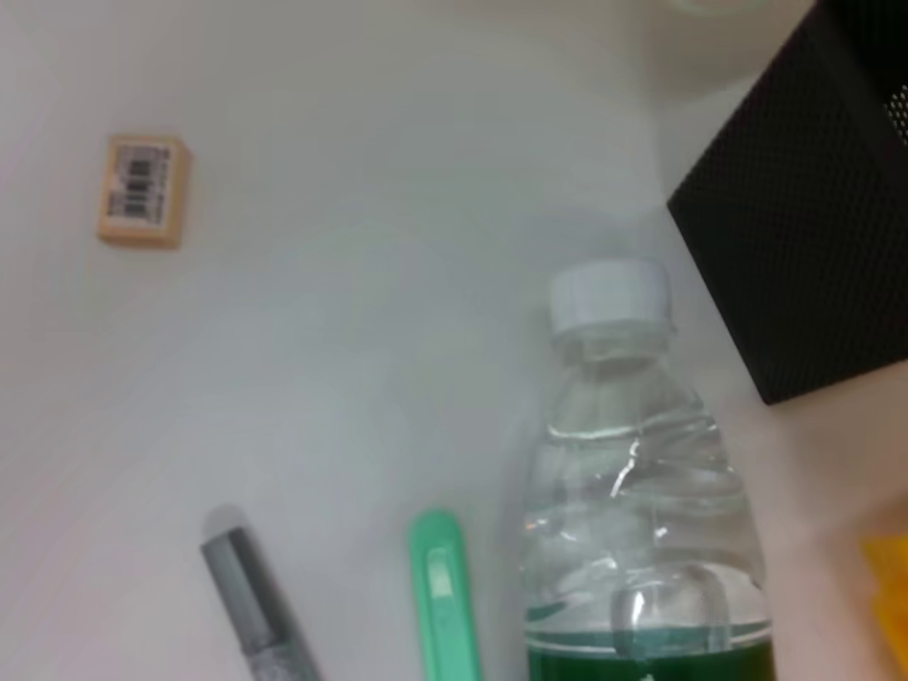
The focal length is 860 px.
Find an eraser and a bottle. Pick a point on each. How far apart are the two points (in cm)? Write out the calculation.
Eraser: at (144, 189), depth ≈ 25.5 cm
Bottle: at (639, 470), depth ≈ 20.5 cm
Offset across the image ≈ 15.5 cm
Depth offset = 25.5 - 20.5 = 5.0 cm
Total distance = √(offset across the image² + depth offset²) = √(15.5² + 5.0²) = 16.3 cm
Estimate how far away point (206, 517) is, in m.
0.24
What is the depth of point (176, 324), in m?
0.26
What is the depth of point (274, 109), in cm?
27.4
